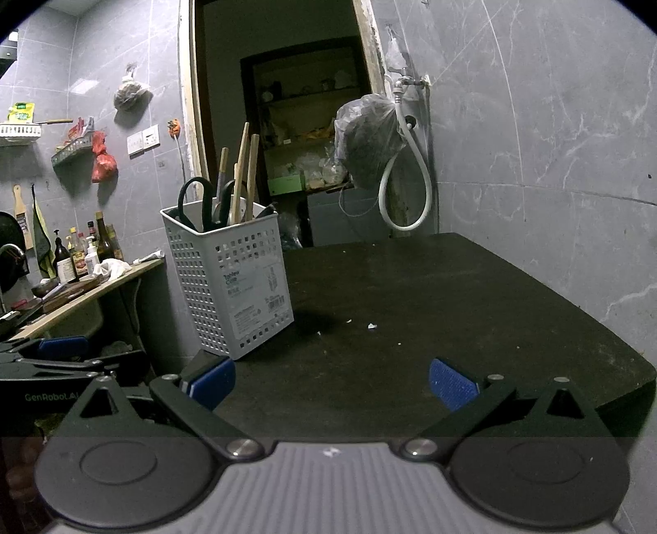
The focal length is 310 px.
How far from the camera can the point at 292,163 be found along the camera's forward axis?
2.233 m

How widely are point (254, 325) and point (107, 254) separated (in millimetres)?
1151

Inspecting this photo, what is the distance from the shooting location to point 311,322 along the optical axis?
1.264 feet

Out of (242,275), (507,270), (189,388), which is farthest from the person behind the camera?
(507,270)

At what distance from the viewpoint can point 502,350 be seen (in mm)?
259

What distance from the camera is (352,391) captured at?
246mm

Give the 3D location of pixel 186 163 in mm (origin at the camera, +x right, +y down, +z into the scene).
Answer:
(-573, -480, 1023)

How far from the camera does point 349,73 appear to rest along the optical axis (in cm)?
194.6

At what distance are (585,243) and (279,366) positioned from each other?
382mm

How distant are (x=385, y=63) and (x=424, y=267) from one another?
0.829m

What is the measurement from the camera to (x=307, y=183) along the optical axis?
2265 millimetres

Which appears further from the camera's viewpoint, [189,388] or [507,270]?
[507,270]

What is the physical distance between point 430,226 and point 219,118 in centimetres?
189.8

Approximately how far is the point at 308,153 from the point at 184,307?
156.7 centimetres

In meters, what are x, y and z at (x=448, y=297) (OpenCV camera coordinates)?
(0.160, 0.015, 0.401)

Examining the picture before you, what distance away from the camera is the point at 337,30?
174.1 centimetres

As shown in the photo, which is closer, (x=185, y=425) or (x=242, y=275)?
(x=185, y=425)

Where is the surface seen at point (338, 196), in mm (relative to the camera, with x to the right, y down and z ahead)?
(24, -422, 1394)

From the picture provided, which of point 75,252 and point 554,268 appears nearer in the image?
point 554,268

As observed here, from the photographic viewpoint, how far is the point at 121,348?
1.081m

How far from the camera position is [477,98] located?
1.570ft

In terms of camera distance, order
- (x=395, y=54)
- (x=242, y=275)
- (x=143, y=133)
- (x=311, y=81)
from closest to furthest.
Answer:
(x=242, y=275)
(x=395, y=54)
(x=143, y=133)
(x=311, y=81)

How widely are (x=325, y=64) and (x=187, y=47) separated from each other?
56.30 inches
